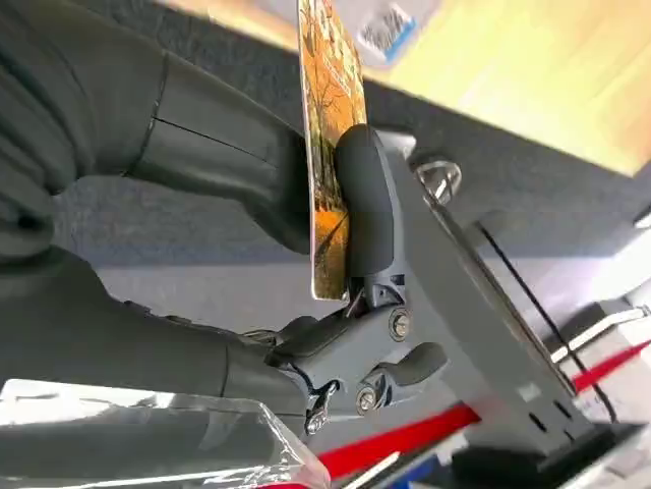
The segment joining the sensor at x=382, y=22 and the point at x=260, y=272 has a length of 156 cm.
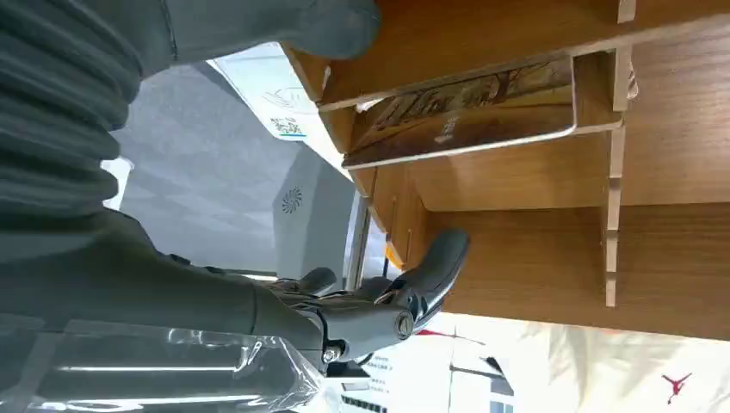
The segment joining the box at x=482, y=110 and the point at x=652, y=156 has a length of 12 cm.
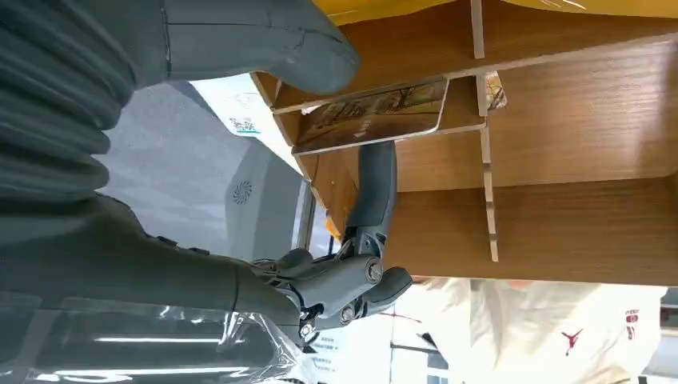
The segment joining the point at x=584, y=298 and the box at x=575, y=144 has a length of 59 cm.
